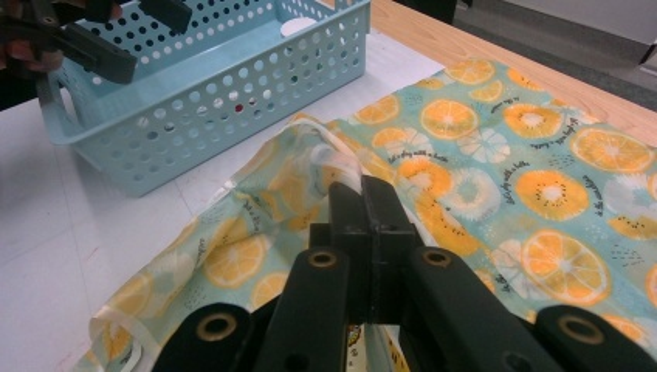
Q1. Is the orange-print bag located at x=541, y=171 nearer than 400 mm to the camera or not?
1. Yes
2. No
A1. 1

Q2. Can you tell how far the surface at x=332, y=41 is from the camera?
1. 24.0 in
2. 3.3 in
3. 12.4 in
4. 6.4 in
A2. 3

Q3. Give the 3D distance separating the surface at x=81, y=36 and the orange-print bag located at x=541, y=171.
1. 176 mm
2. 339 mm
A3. 2

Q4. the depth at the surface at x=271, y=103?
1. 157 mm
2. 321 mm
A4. 2

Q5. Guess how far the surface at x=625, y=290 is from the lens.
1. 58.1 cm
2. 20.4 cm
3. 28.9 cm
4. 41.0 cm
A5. 2

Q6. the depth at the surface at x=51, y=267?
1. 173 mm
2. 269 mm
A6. 2

